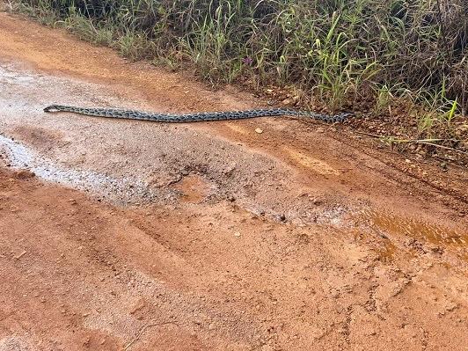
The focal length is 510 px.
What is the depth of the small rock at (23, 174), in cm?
388.9
